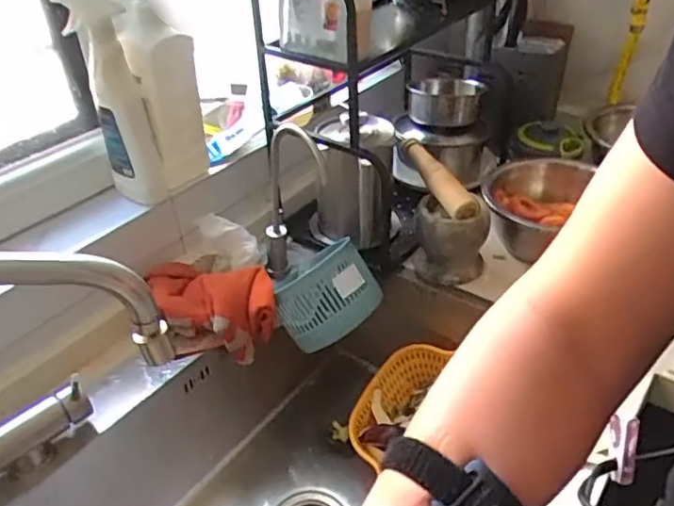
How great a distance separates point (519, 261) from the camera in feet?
2.953

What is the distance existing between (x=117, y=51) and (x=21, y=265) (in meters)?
0.348

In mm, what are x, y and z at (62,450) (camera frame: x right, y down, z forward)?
(-306, 221, 664)

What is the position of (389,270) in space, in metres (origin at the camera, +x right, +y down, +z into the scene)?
(0.078, 0.027, 0.904)

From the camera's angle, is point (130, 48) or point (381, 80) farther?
point (381, 80)

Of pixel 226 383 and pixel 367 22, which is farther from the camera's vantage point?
pixel 226 383

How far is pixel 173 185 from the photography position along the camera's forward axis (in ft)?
2.686

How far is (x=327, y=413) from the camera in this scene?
96.7 cm

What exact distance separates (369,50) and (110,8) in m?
0.317

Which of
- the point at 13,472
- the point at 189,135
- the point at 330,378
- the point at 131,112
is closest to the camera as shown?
the point at 13,472

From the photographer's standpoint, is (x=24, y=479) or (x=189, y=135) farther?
(x=189, y=135)

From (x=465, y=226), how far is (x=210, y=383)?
39.8cm

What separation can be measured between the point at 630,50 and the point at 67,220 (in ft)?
3.243

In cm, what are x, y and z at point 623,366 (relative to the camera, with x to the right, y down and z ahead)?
(15.2, 6.0, 32.9)

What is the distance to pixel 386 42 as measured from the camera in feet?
2.717

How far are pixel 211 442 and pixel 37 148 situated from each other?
45.3 centimetres

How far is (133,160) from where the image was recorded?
29.60 inches

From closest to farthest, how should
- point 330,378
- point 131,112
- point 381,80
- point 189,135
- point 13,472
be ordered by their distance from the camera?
point 13,472, point 131,112, point 189,135, point 330,378, point 381,80

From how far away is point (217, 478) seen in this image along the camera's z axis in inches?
33.32

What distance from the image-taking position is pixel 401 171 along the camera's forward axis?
1000 mm

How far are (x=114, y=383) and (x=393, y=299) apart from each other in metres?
0.403

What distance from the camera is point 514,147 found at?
1117 millimetres

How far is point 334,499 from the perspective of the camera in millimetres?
847
